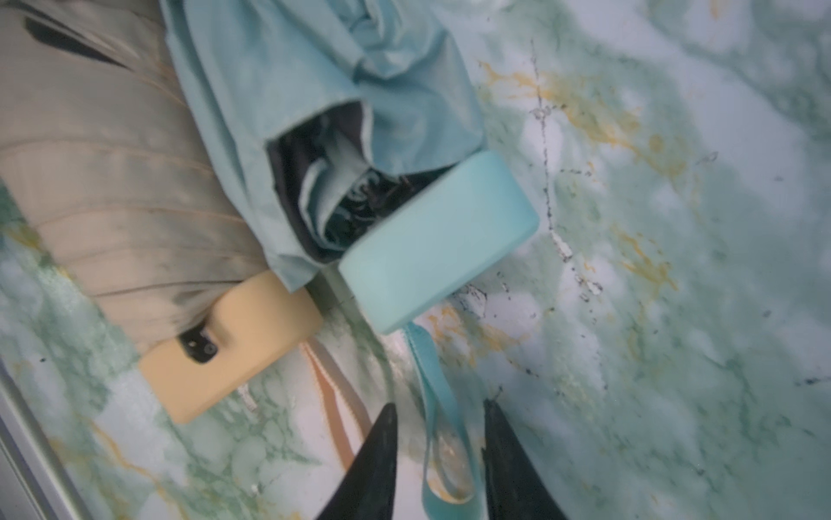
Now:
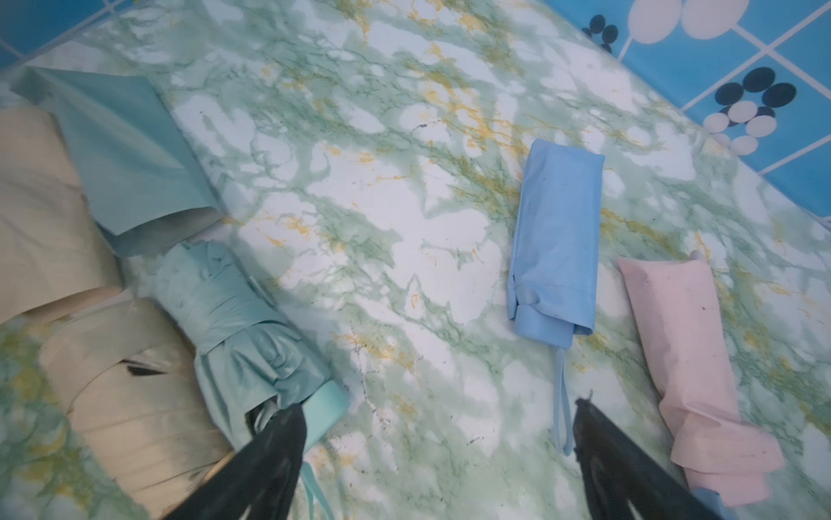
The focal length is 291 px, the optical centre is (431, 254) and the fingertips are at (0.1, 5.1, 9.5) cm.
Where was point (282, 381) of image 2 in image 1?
[383, 86]
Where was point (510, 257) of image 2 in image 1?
out of view
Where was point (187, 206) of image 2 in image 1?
out of view
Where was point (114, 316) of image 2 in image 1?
out of view
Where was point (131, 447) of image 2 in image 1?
[48, 206]
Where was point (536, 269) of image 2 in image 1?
out of view
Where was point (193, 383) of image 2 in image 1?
[189, 111]
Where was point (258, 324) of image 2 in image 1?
out of view
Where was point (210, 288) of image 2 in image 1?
out of view
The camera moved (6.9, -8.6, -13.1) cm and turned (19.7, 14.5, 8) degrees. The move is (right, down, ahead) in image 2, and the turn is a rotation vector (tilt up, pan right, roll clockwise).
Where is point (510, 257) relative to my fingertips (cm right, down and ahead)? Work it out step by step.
In image 1: out of view, so can't triangulate
Depth: about 27.4 cm
Right of the camera = (x - centre x) * depth / focal length = (510 - 431) * 27.4 / 291 = 7.4 cm
Down from the camera = (y - centre y) * depth / focal length = (257 - 254) * 27.4 / 291 = 0.3 cm
From the fingertips = (right, down, depth) - fingertips = (7.4, 0.3, 27.4) - (0.1, 5.1, 9.5) = (7.3, -4.8, 17.9) cm
Between the fingers? no
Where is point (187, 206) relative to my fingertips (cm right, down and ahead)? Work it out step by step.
In image 1: out of view, so can't triangulate
Depth: about 23.1 cm
Right of the camera: about -19.5 cm
Down from the camera: about -3.6 cm
From the fingertips = (right, down, depth) - fingertips = (-19.5, -3.6, 23.1) - (0.1, 5.1, 9.5) = (-19.6, -8.7, 13.6) cm
Between the fingers? no
